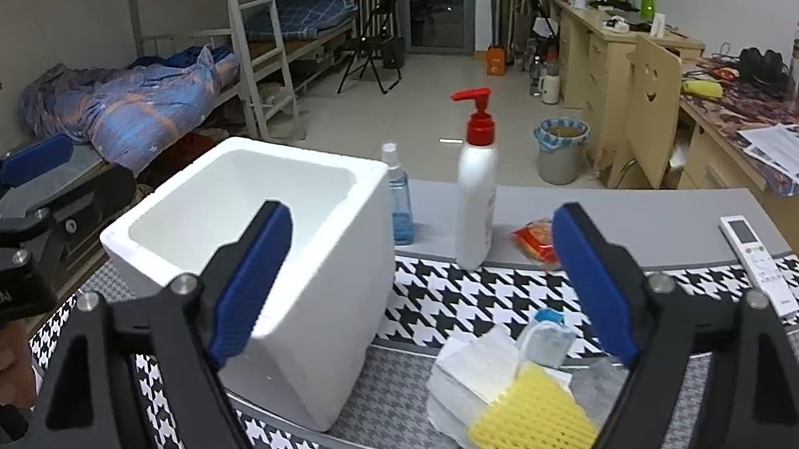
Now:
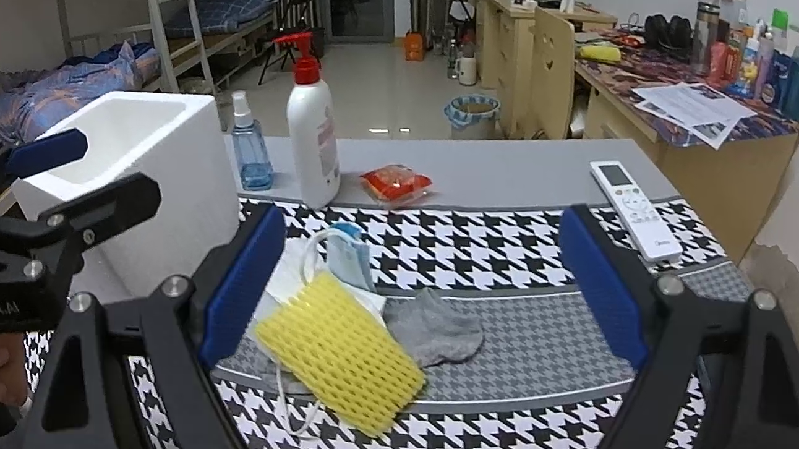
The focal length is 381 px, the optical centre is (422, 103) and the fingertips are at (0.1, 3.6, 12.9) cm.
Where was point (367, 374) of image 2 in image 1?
out of view
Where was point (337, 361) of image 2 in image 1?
out of view
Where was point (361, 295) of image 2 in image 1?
[557, 377]
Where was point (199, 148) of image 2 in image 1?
[372, 223]
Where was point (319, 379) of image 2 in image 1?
out of view
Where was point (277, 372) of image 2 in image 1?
out of view
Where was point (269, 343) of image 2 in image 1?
[485, 445]
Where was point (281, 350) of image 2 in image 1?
out of view
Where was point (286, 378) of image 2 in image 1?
out of view
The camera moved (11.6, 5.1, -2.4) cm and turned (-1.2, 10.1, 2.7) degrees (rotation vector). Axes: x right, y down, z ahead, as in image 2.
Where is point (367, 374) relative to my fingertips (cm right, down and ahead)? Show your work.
In image 1: out of view, so can't triangulate
Depth by eye ≈ 20.3 cm
Right of the camera ≈ -3.6 cm
Down from the camera ≈ 18.0 cm
Offset = (right, down, depth) − fingertips = (-3.6, 18.0, 20.3) − (0.1, 3.6, 12.9) = (-3.7, 14.4, 7.4) cm
Between the fingers? no
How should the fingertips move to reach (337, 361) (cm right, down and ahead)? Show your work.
In image 1: out of view, so can't triangulate
Depth by eye ≈ 20.1 cm
Right of the camera ≈ -5.5 cm
Down from the camera ≈ 16.8 cm
Offset = (right, down, depth) − fingertips = (-5.5, 16.8, 20.1) − (0.1, 3.6, 12.9) = (-5.6, 13.2, 7.2) cm
Between the fingers? no
